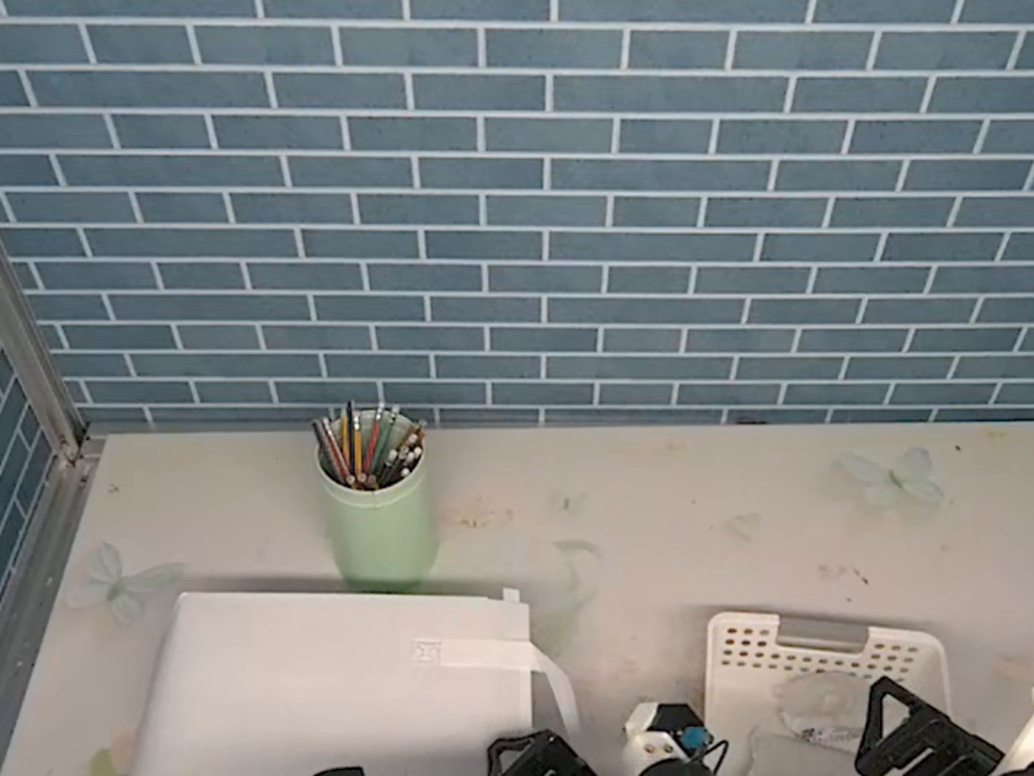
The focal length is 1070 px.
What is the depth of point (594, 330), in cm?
116.9
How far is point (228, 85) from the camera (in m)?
0.954
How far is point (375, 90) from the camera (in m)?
0.959
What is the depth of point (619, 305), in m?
1.138
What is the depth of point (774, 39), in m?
0.924
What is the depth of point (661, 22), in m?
0.912
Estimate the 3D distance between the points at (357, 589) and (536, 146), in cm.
46.5
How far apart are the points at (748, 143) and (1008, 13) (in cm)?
23.6
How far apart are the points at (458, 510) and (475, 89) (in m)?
0.423
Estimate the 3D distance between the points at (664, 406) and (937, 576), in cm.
35.9
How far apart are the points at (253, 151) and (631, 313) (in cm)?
41.3
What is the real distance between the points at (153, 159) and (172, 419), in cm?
35.0
